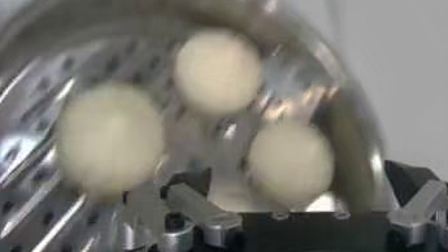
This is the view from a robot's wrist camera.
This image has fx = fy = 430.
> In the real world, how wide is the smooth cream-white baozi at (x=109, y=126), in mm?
approx. 66 mm
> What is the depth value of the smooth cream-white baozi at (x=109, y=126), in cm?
approx. 27 cm
